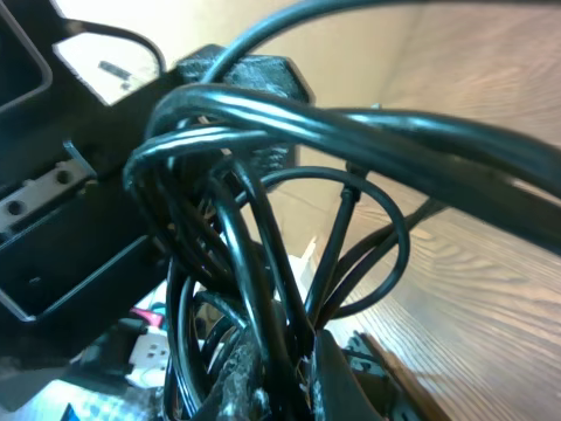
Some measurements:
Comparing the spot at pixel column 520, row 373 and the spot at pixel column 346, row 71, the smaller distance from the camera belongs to the spot at pixel column 520, row 373.
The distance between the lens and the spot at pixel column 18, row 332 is 13.2 centimetres.
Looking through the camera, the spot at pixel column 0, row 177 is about 14.3 centimetres away.
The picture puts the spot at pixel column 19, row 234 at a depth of 13.9 centimetres.
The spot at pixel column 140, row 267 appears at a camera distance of 15.2 centimetres.
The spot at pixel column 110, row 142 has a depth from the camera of 14.8 centimetres.
